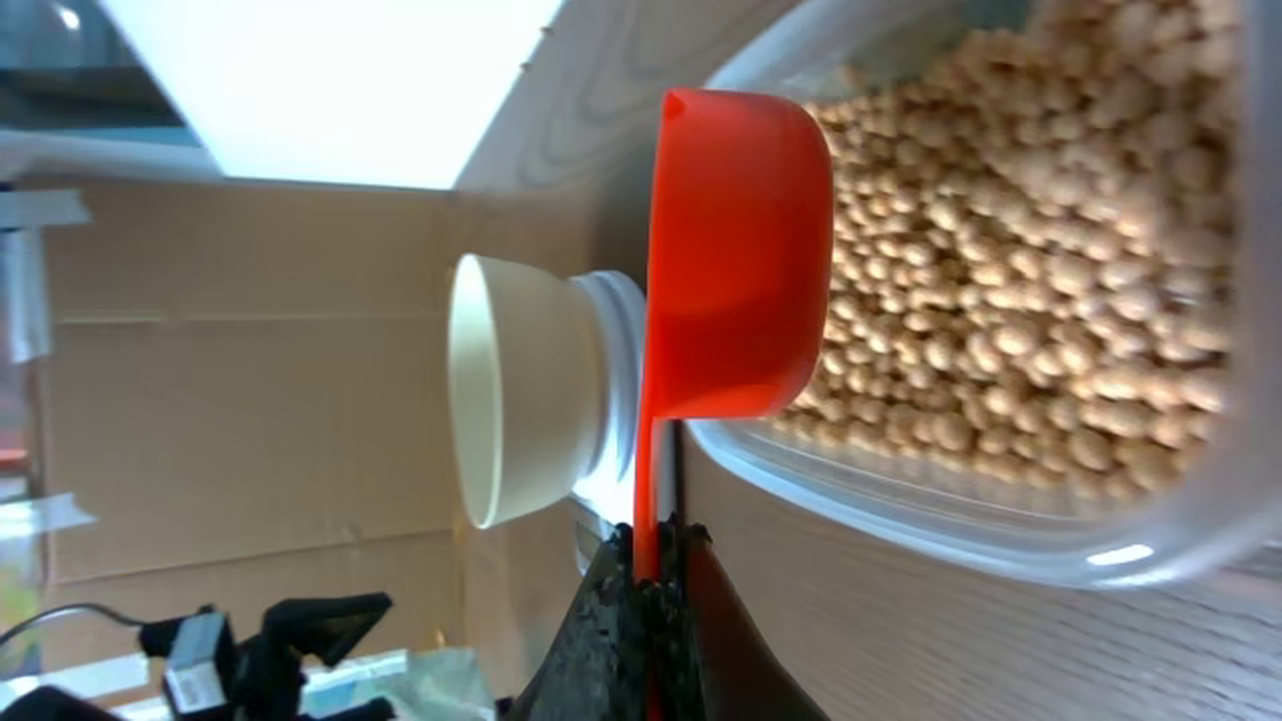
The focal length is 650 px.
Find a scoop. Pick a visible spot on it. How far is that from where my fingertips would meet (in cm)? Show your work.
Where the fingertips would meet: pixel (633, 595), depth ≈ 9.5 cm
Scoop: pixel (742, 211), depth ≈ 9.8 cm
Forward = object depth - fingertip depth = 9.8 - 9.5 = 0.3 cm
Right of the fingertips ≈ 1.6 cm
Down from the fingertips ≈ -5.7 cm
Straight-line distance = √(forward² + right² + down²) = √(0.3² + 1.6² + (-5.7)²) = 5.9 cm
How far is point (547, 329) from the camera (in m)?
0.350
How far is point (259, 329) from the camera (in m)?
1.036
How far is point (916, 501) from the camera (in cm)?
13.8
